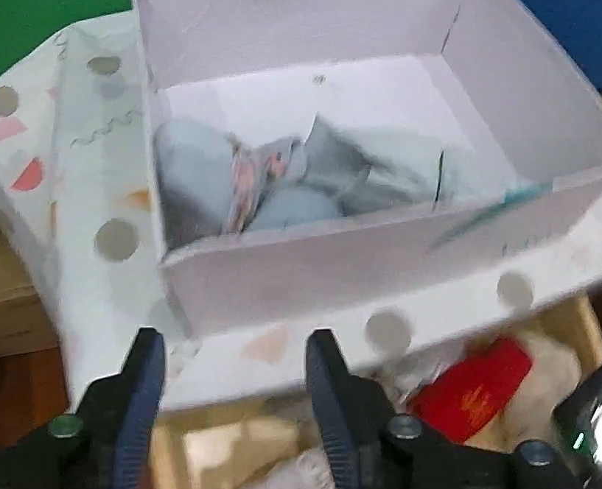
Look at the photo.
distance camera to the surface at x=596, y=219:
33.6 centimetres.
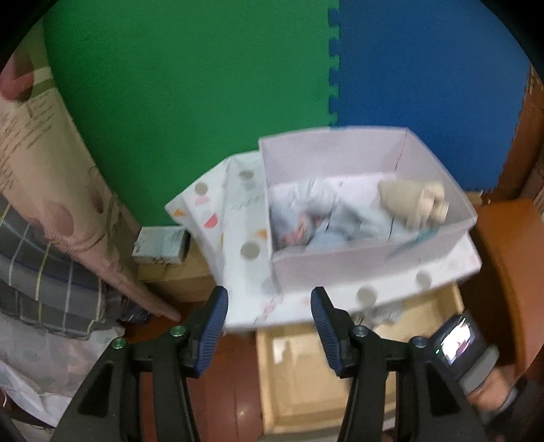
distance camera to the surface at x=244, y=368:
57.6 centimetres.
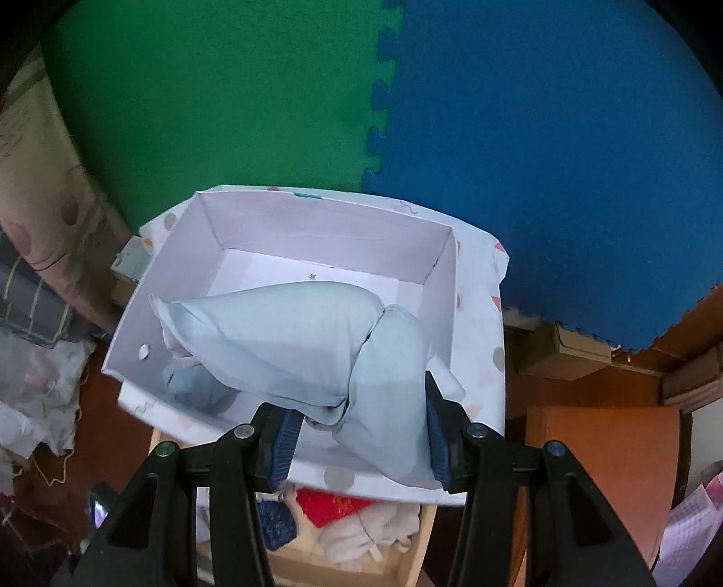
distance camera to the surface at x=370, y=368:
9.7 centimetres.
